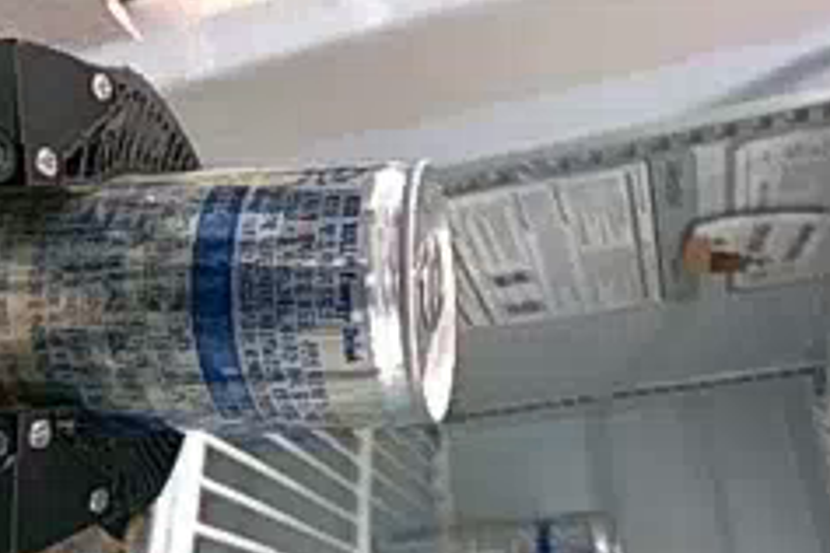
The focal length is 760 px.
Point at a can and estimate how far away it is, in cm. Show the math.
Location: (194, 299)
Edge pixels: (127, 180), (127, 411)
Size in the image = 411 − 180 = 231 px
True size ≈ 4.5 cm
Depth = focal length × true size ÷ size in the image = 760 × 4.5 ÷ 231 = 14.8 cm
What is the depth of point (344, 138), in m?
0.324
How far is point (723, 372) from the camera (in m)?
0.535
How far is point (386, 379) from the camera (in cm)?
14.2
